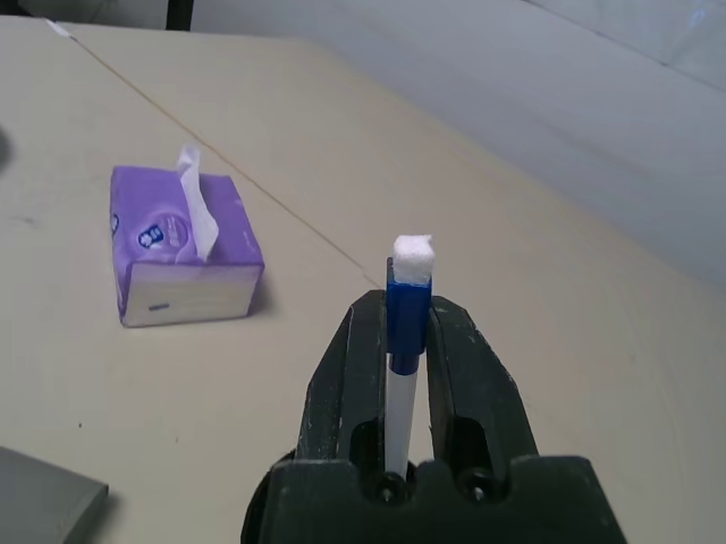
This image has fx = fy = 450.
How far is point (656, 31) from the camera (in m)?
1.144
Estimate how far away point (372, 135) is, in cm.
82.1
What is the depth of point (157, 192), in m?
0.344
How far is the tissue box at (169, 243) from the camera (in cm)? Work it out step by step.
Physical size ≈ 10.0 cm
Edge pixels: (113, 247), (255, 237)
Size in the image = sqrt((255 - 113)^2 + (247 - 237)^2) = 142 px
Depth = focal length * physical size / size in the image = 450 * 10.0 / 142 = 31.7 cm
